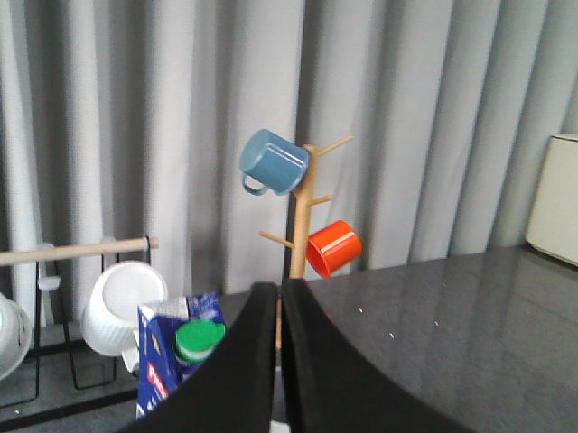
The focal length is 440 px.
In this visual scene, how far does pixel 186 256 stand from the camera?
2.294 ft

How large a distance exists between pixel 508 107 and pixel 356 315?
559 millimetres

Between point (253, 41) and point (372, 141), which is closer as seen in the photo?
point (253, 41)

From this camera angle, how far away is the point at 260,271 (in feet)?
2.619

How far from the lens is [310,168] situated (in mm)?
618

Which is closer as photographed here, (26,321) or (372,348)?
(26,321)

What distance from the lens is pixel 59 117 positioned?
59.0 centimetres

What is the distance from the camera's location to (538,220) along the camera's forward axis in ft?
3.522

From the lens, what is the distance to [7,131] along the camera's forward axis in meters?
0.544

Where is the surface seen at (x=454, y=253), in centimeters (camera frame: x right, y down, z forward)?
(38.0, 13.0, 102.6)

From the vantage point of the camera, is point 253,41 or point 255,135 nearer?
point 255,135

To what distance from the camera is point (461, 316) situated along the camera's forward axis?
74.4 centimetres

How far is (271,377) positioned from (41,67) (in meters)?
0.603

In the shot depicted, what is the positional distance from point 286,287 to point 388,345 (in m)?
0.595

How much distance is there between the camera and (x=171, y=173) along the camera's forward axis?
2.158 ft

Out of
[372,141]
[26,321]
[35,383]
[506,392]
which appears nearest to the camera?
[26,321]

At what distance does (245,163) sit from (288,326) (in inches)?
19.61

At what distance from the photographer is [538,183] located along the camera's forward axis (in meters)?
1.069

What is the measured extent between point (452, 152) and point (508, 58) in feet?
0.725

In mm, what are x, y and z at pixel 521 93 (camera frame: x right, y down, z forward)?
(487, -217, 939)

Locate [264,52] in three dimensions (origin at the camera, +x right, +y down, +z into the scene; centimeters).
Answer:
(-3.9, -22.0, 68.0)

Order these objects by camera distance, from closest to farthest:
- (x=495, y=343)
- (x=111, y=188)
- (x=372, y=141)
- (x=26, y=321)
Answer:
(x=26, y=321), (x=111, y=188), (x=495, y=343), (x=372, y=141)

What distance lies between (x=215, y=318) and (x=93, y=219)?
366 millimetres
